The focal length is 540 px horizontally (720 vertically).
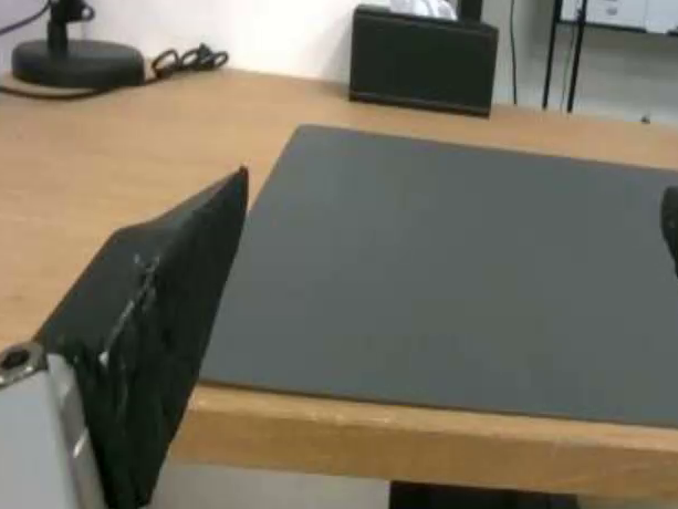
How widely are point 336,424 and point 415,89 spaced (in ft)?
1.777

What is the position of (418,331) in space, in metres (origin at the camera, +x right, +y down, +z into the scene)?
(0.047, 0.033, 0.308)

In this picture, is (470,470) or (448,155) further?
(448,155)

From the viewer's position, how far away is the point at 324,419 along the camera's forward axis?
0.268 m

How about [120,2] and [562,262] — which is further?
[120,2]

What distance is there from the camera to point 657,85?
2875 millimetres

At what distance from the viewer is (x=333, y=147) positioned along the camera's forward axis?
1.836 ft

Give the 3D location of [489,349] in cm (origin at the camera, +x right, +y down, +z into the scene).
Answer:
(8.5, 4.0, 29.7)

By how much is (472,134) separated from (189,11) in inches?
19.05

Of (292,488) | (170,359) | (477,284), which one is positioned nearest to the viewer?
(170,359)

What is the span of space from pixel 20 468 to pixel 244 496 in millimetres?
1142

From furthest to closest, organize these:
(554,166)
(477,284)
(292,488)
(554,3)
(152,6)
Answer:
(554,3) → (292,488) → (152,6) → (554,166) → (477,284)

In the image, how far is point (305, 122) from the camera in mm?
647

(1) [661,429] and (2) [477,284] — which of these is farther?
(2) [477,284]

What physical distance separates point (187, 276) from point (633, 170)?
0.602 meters

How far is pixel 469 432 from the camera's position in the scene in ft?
0.858

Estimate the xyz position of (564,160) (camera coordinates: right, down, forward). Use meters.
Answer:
(0.261, -0.081, 0.588)

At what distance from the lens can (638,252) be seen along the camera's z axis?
15.77 inches

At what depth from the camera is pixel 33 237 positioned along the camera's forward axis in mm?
377

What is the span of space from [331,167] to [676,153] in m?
0.484

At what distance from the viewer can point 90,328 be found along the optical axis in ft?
0.281

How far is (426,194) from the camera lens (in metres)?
0.475

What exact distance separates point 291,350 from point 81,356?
0.211 meters
